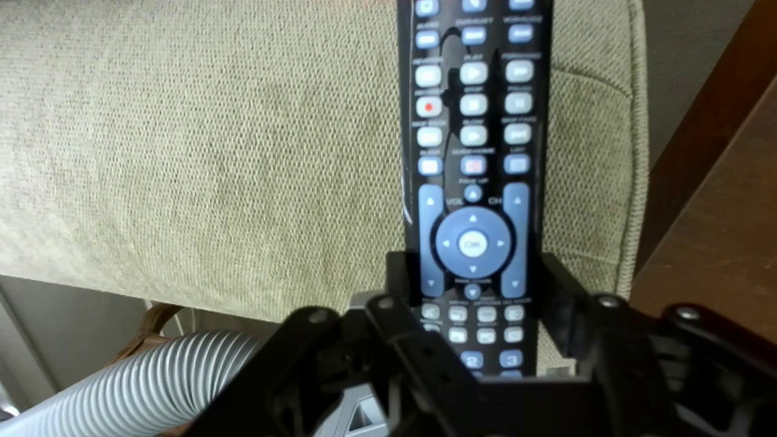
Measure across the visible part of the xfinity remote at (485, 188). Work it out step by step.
True span ≈ 4.8 cm
Opposite edges: (403, 188), (542, 188)
Apparent span = 542 - 403 = 139 px
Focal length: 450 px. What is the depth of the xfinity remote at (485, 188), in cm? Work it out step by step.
Depth = focal length * true span / apparent span = 450 * 4.8 / 139 = 15.5 cm
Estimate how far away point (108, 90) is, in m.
0.302
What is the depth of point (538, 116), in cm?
14.7
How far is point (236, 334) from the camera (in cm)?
65.6
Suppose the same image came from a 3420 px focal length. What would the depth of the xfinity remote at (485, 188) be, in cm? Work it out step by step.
Depth = focal length * true span / apparent span = 3420 * 4.8 / 139 = 118.1 cm
